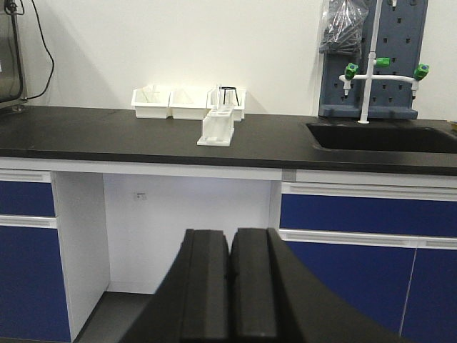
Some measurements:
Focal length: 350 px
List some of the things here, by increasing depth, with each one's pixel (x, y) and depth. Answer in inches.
blue cabinet: [313, 212]; 39.4 in
blue cabinet: [374, 280]; 41.1 in
blue cabinet: [16, 198]; 41.2 in
blue cabinet: [431, 313]; 41.8 in
blue cabinet: [33, 302]; 45.2 in
white lab faucet: [350, 74]; 49.6 in
black sink: [370, 137]; 56.2 in
white plastic bin: [238, 113]; 57.2 in
clear plastic bag: [343, 20]; 57.6 in
blue pegboard: [401, 28]; 58.6 in
white plastic bin: [149, 101]; 60.9 in
white plastic bin: [185, 103]; 65.7 in

